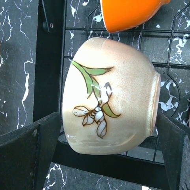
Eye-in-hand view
the beige bowl at (107, 87) distance from fingertips: 1.4 inches
the orange bowl at (131, 12) distance along gripper axis: 2.5 inches
the orange bowl at (131, 12) horizontal side vs hand: right
